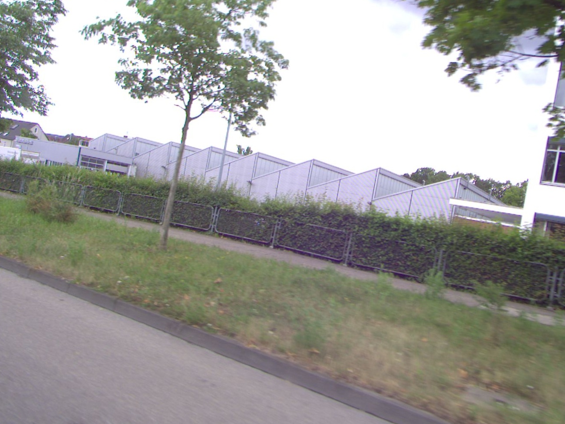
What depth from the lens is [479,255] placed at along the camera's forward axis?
950 cm

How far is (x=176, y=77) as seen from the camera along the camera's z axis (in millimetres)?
8103

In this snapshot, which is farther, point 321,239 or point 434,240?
point 321,239

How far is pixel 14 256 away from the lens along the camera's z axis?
7.08 m

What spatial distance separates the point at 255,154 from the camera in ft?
190

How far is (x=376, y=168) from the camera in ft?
154

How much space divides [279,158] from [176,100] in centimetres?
5315

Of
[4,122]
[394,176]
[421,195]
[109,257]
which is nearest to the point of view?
[109,257]

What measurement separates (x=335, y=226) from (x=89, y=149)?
2452 inches

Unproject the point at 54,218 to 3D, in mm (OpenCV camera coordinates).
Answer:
(-5001, 134, 10023)

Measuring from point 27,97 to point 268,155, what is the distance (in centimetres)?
4678

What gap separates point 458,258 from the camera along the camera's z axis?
9834 mm

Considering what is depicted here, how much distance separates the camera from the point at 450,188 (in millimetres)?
41718

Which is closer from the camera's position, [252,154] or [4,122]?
[4,122]

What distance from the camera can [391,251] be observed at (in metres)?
10.8

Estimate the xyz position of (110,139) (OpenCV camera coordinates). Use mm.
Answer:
(-30652, -12576, 80411)

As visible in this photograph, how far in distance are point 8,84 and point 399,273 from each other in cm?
1294

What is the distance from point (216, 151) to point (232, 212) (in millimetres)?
51118

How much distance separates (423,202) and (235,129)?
38770 millimetres

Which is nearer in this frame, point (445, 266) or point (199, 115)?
point (199, 115)

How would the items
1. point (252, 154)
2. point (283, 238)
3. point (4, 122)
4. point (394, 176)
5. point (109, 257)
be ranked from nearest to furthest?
1. point (109, 257)
2. point (283, 238)
3. point (4, 122)
4. point (394, 176)
5. point (252, 154)

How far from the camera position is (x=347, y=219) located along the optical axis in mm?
11766

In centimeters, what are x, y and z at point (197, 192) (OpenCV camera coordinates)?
(-296, -67, 1555)
